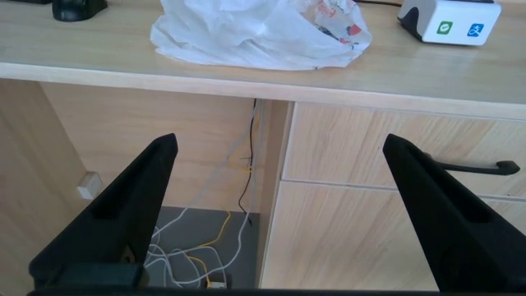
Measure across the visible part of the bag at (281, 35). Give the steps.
Actual size: about 27.6 cm
Endpoints: (150, 35), (371, 35)
Size in pixels = 371 - 150 = 221 px
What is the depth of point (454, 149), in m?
0.343
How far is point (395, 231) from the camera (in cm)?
47.2
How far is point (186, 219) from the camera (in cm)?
123.3
